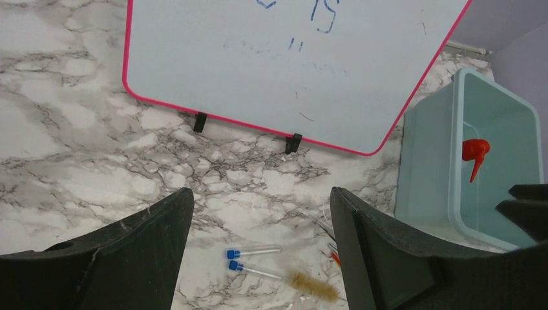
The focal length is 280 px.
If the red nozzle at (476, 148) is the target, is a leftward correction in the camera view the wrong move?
Yes.
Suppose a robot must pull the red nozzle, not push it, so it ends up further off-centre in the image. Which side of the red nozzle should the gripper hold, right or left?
Right.
